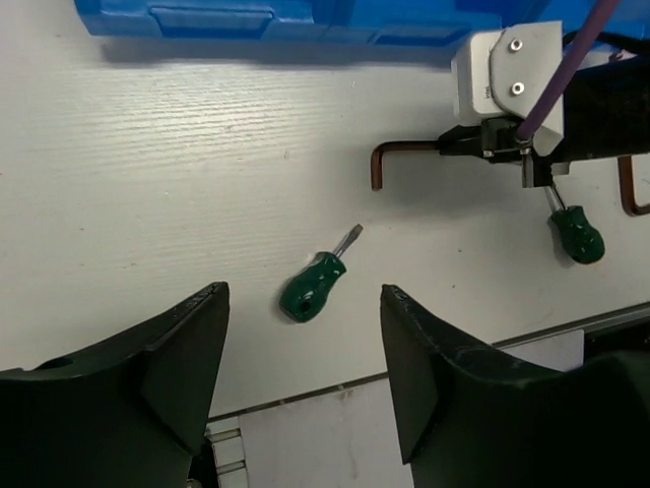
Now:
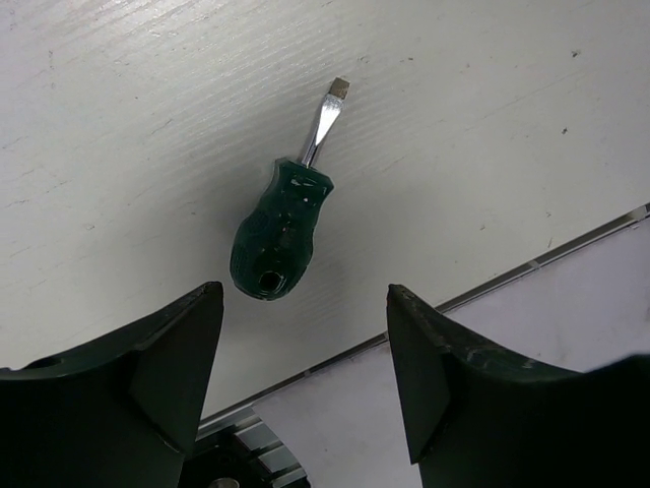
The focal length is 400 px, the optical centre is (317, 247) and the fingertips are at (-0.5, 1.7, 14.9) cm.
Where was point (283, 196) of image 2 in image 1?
[325, 265]
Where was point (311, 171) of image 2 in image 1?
[338, 259]
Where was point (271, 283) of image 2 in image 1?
[305, 308]
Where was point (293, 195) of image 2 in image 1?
[329, 267]
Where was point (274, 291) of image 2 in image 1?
[305, 313]
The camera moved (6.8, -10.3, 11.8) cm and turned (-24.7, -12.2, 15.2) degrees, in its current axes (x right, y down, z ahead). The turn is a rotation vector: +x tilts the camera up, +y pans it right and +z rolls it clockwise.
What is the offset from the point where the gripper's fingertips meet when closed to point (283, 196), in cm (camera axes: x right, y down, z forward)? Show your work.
Same point in image 1: (325, 265)
Lens distortion: small
With the camera's turn undone = (325, 265) rotated by (24.7, 12.2, -15.2) degrees = (397, 68)
Disparity in y = 68 - 196 = -128 px
Pixels from centre = 68 - 247 = -179 px
Depth = (focal length * move down - pixels from centre * move ahead) / disparity = (400 * (-10.3) - (-179) * 11.8) / (-128) = (-4120 - (-2112.2)) / (-128) = -2007.8 / (-128) = 15.7 cm
Right of the camera = (x - centre x) * depth / focal length = (283 - 317) * 15.7 / 400 = -1.3 cm
Down from the camera = (y - centre y) * depth / focal length = (196 - 247) * 15.7 / 400 = -2.0 cm
From the fingertips = (right, down, depth) - fingertips = (-1.3, -2.0, 15.7) - (-0.5, 1.7, 14.9) = (-0.8, -3.7, 0.8) cm
Between the fingers? no
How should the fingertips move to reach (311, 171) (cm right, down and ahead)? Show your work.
Same point in image 1: (338, 259)
Lens distortion: small
With the camera's turn undone = (338, 259) rotated by (24.7, 12.2, -15.2) degrees = (410, 56)
Disparity in y = 56 - 171 = -115 px
Pixels from centre = 56 - 247 = -191 px
Depth = (focal length * move down - pixels from centre * move ahead) / disparity = (400 * (-10.3) - (-191) * 11.8) / (-115) = (-4120 - (-2253.8)) / (-115) = -1866.2 / (-115) = 16.2 cm
Right of the camera = (x - centre x) * depth / focal length = (311 - 317) * 16.2 / 400 = -0.2 cm
Down from the camera = (y - centre y) * depth / focal length = (171 - 247) * 16.2 / 400 = -3.1 cm
From the fingertips = (right, down, depth) - fingertips = (-0.2, -3.1, 16.2) - (-0.5, 1.7, 14.9) = (0.3, -4.8, 1.3) cm
Between the fingers? no
